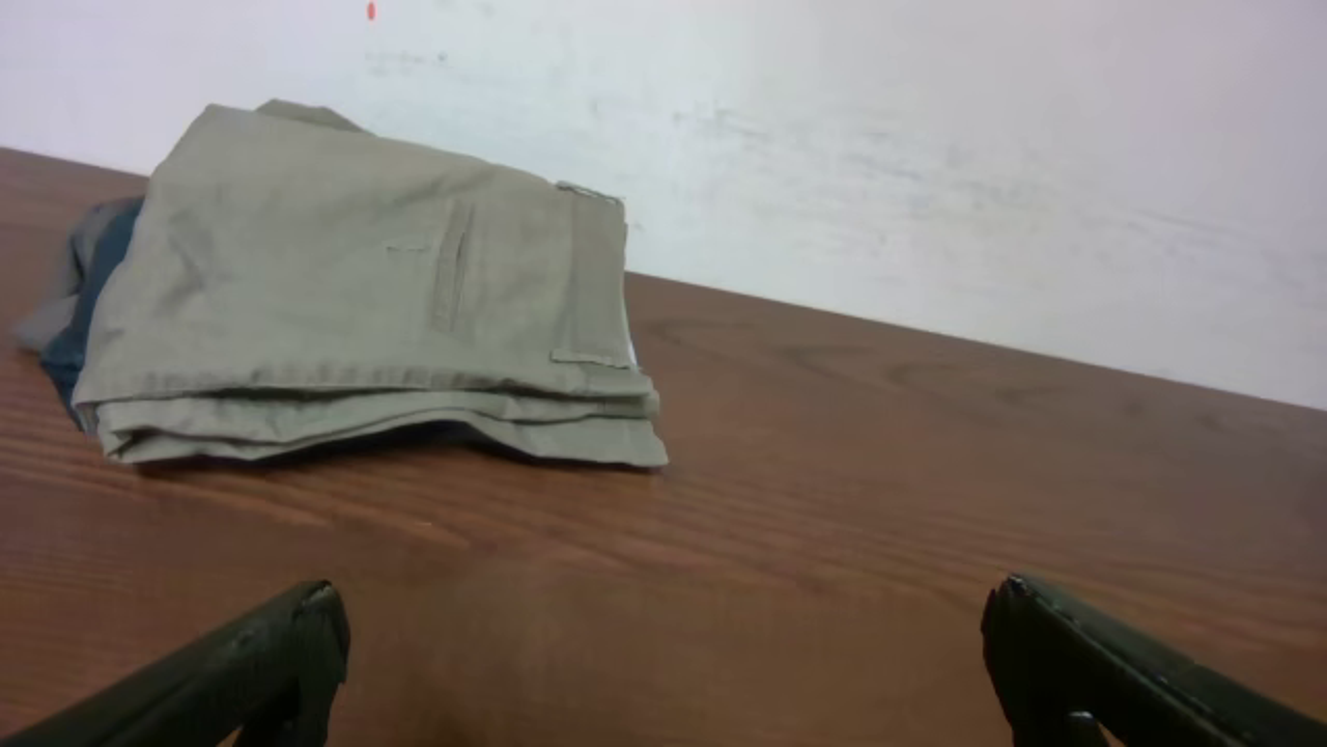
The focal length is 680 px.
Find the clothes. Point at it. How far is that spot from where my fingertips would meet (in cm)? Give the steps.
Where the fingertips would meet: pixel (662, 613), depth: about 9.5 cm
Clothes: pixel (355, 281), depth: about 34.1 cm
Ahead = object depth - fingertip depth = 34.1 - 9.5 = 24.6 cm
Right of the fingertips: about -15.8 cm
Down from the fingertips: about -8.2 cm
Distance = sqrt(ahead^2 + right^2 + down^2) = sqrt(24.6^2 + (-15.8)^2 + (-8.2)^2) = 30.4 cm
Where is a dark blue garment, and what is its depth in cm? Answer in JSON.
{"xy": [90, 272], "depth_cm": 33.5}
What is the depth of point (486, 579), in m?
0.29
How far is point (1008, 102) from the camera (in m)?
0.54
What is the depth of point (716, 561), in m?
0.34
